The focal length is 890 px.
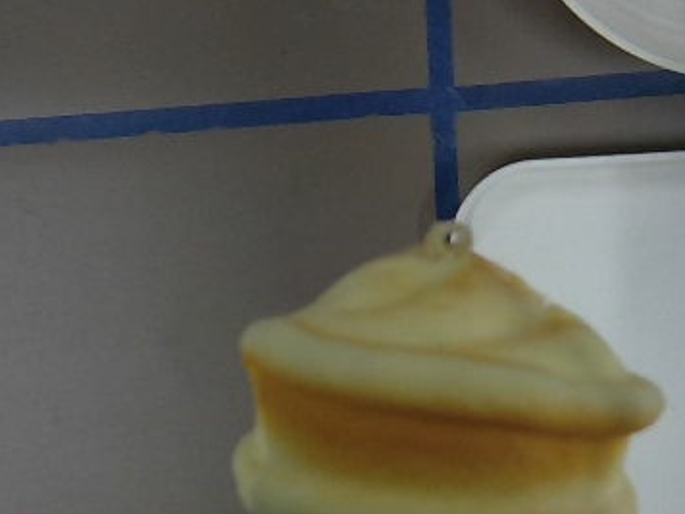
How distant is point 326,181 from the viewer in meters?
0.368

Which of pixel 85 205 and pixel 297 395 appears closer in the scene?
pixel 297 395

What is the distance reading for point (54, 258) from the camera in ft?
1.217

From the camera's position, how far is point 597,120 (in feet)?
1.200

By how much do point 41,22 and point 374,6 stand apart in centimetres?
12.8

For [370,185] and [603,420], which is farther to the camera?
[370,185]

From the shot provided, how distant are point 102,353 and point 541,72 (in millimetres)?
216

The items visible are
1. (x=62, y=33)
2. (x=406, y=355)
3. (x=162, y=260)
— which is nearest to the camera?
(x=406, y=355)

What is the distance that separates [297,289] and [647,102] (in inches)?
6.39

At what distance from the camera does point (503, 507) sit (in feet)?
0.387

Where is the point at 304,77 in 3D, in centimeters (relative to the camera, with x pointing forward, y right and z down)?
(35.7, -1.5, -7.0)

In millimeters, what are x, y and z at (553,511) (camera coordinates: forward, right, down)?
(119, 28, 34)

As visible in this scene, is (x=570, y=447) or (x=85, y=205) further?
(x=85, y=205)

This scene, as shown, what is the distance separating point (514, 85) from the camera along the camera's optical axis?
361 millimetres

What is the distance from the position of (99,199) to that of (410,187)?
0.127 meters

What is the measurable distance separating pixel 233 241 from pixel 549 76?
144 mm

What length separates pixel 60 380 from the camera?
0.383 m

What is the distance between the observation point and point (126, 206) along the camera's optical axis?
14.44 inches

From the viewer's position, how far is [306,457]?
0.385 ft

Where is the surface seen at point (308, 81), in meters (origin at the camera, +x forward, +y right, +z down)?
(0.358, -0.013, -0.069)

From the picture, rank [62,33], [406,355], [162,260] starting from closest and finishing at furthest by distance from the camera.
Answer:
[406,355] → [62,33] → [162,260]

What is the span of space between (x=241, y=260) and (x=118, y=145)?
0.221 ft

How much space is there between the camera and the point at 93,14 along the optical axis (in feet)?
1.144
